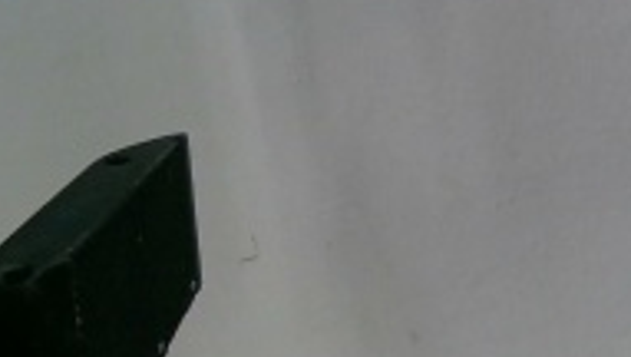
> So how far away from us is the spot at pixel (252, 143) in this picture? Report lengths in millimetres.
188
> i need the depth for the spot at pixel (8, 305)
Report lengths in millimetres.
69
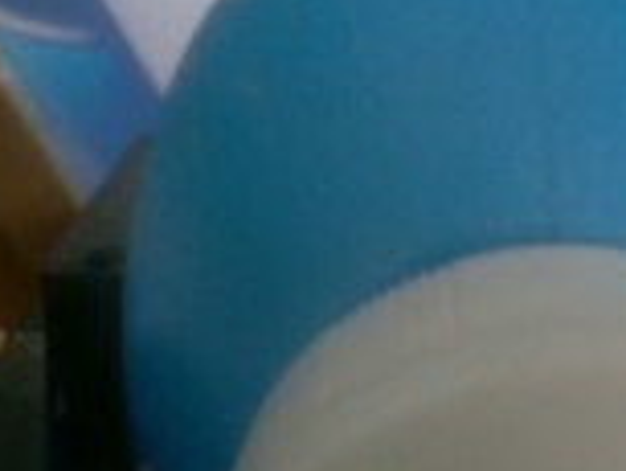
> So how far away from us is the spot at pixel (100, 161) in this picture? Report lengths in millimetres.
271
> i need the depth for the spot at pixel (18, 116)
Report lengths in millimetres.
393
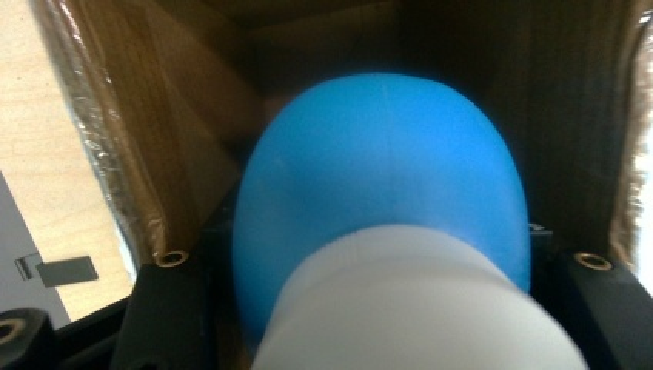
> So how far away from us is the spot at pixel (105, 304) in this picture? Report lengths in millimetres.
281
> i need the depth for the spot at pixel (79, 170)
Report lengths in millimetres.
246
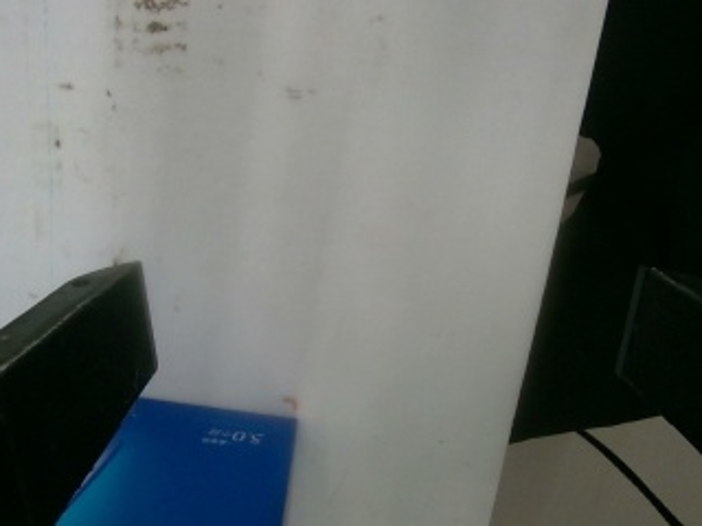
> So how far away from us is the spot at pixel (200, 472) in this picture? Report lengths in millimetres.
243
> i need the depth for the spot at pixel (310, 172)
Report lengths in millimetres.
272
